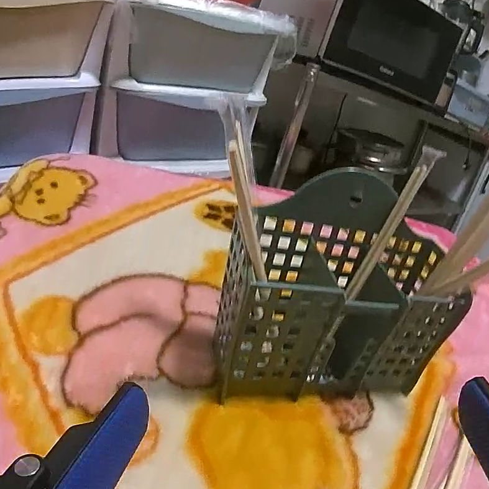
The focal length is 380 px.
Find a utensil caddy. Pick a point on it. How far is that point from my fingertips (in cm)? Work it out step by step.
Where the fingertips would meet: at (296, 383), depth ≈ 13.1 cm
Utensil caddy: at (289, 337), depth ≈ 24.8 cm
Ahead = object depth - fingertip depth = 24.8 - 13.1 = 11.7 cm
Right of the fingertips ≈ -0.5 cm
Down from the fingertips ≈ 0.0 cm
Straight-line distance = √(ahead² + right² + down²) = √(11.7² + (-0.5)² + 0.0²) = 11.7 cm
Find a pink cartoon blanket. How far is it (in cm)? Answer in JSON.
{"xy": [86, 281], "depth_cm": 32.1}
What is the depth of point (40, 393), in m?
0.214
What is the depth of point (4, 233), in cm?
33.2
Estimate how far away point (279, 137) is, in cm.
116.8
